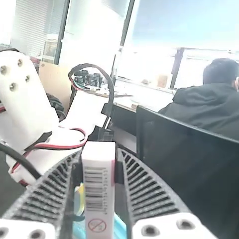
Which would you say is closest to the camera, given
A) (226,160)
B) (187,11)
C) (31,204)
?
(31,204)

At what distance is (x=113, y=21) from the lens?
2451mm

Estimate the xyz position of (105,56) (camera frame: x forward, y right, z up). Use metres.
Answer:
(2.497, -0.158, 0.706)

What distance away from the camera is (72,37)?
2275 mm

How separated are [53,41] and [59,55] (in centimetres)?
13.8

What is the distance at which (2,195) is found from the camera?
444 millimetres

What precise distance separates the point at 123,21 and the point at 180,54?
84.2 centimetres

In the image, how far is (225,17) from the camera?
1.854m

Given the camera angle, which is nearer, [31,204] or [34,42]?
[31,204]

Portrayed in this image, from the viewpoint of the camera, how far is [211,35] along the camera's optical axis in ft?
6.292

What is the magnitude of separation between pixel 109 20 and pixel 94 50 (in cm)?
36.3

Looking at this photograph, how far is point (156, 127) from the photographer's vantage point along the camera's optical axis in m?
0.762

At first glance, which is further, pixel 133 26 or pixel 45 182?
pixel 133 26

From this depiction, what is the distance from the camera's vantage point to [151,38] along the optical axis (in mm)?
2258

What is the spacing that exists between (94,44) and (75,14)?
33.5 centimetres

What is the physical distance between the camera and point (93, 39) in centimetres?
239.1

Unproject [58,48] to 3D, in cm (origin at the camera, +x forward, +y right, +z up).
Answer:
(222.0, -60.0, 70.4)

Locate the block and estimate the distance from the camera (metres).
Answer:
[98,183], 0.120 metres
